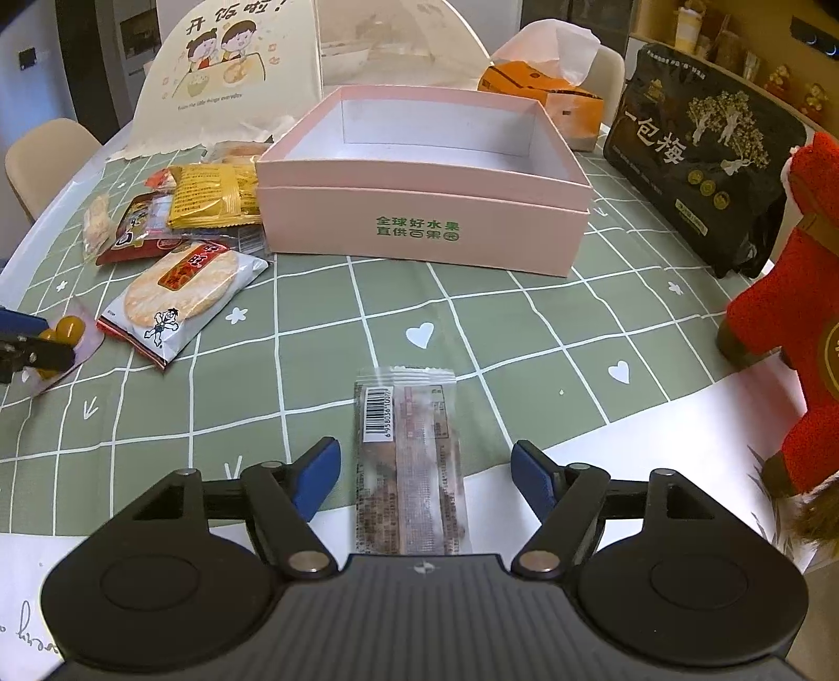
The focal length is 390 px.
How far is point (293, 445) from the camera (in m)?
0.17
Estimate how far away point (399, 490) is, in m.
0.15
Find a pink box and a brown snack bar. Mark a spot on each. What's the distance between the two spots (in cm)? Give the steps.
Pink box: pixel (420, 210), depth ≈ 21.5 cm
Brown snack bar: pixel (409, 467), depth ≈ 16.1 cm
Gap across the image ≈ 13.1 cm
Depth gap = 21.5 - 16.1 = 5.4 cm
Distance = sqrt(gap across the image^2 + depth gap^2) = sqrt(13.1^2 + 5.4^2) = 14.2 cm
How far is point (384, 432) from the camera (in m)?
0.17
